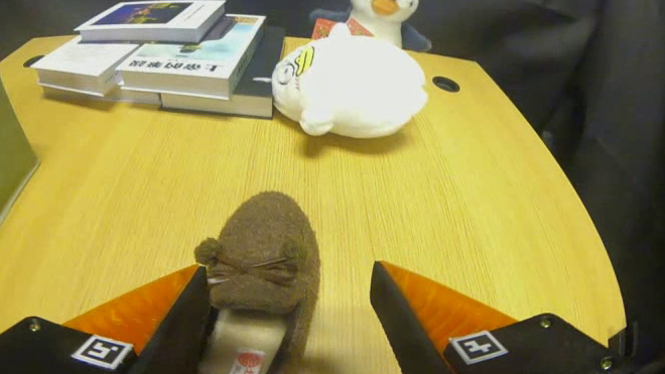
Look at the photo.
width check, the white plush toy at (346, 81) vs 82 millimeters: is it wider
Yes.
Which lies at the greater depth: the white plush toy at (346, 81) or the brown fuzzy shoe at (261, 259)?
The white plush toy.
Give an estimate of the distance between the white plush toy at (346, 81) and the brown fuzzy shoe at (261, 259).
0.248 meters.
